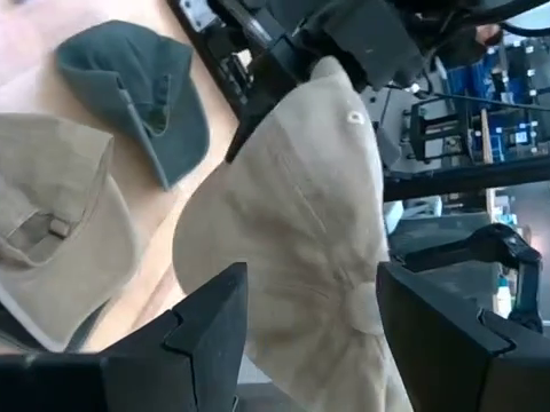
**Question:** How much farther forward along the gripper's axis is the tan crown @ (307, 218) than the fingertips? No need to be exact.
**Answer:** 2in

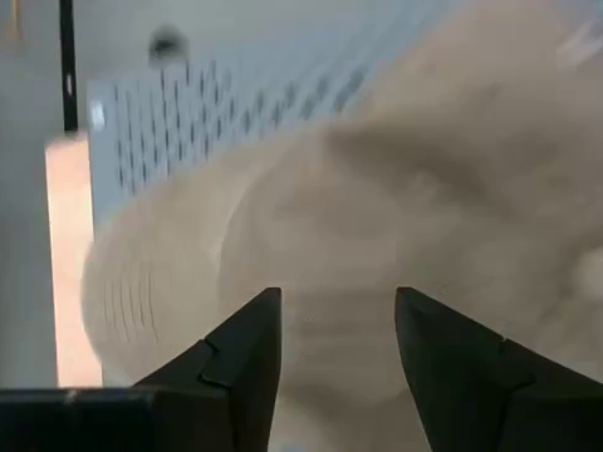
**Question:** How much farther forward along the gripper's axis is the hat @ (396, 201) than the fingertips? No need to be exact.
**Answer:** 3in

